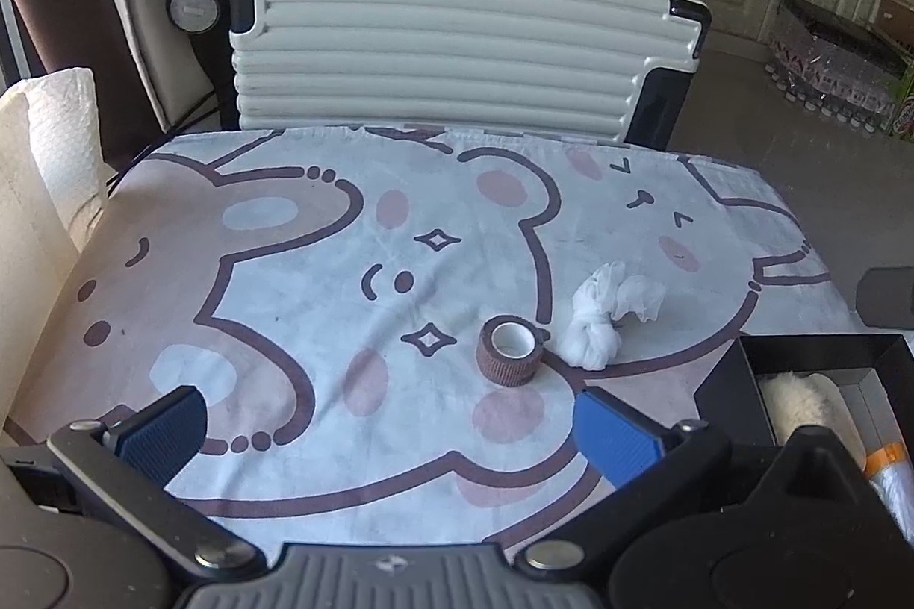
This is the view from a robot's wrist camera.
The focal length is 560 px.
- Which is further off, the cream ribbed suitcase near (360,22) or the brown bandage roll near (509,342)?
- the cream ribbed suitcase
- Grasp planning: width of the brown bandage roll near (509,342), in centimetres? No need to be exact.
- 4 cm
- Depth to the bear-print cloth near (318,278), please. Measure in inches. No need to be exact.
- 17 in
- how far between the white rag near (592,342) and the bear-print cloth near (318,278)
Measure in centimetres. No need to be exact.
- 21 cm
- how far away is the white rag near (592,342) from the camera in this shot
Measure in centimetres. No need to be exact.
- 36 cm
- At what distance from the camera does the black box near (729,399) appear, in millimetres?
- 312 mm
